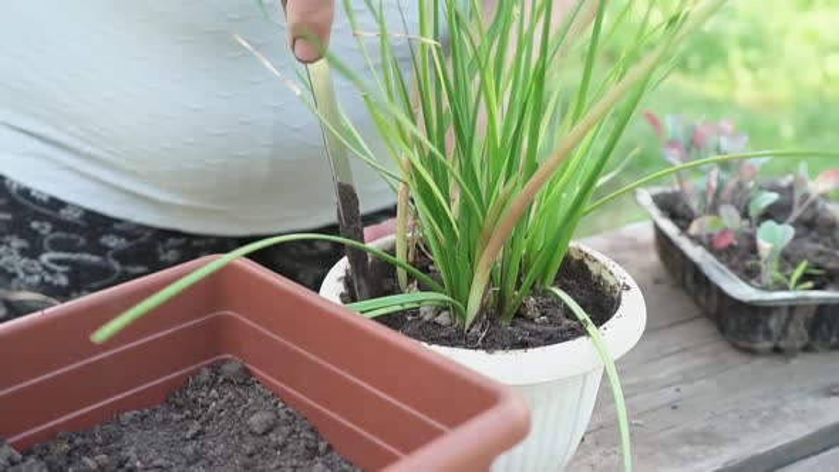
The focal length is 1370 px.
measured depth of the white pot rim at <539, 356>	0.72 m
measured depth of the seedling at <772, 250>	1.03 m
measured distance the white pot rim at <539, 356> to the seedling at <772, 250>	0.38 m
